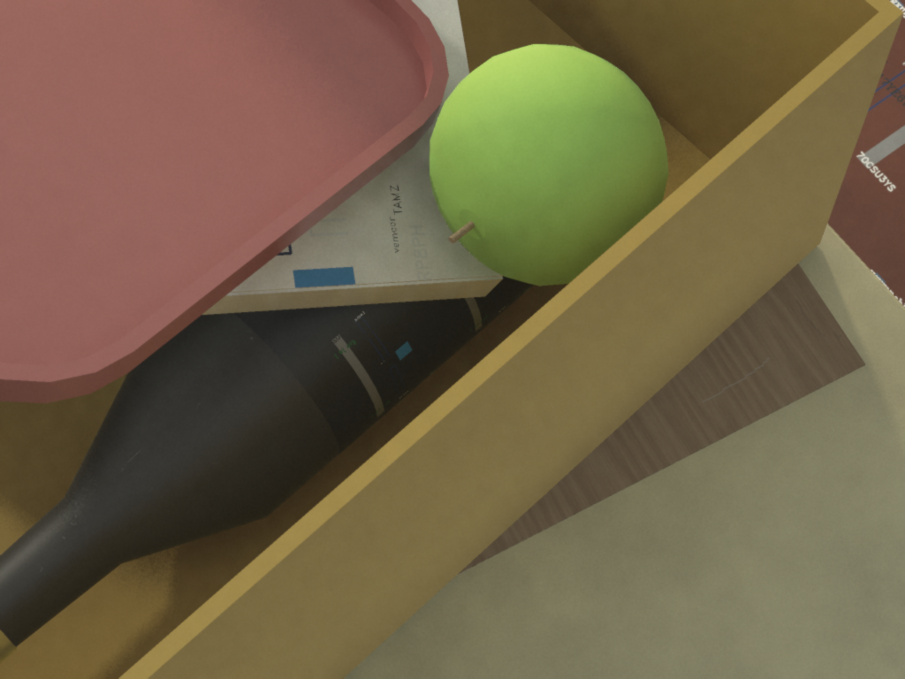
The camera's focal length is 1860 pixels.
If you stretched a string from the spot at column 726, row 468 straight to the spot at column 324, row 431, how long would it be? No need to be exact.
approx. 16 cm
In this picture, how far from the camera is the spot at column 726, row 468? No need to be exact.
approx. 73 cm
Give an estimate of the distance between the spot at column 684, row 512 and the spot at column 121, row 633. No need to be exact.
approx. 22 cm
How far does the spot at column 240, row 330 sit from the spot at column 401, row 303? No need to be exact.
approx. 6 cm
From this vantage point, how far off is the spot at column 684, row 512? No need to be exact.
approx. 72 cm
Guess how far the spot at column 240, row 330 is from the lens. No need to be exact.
approx. 67 cm
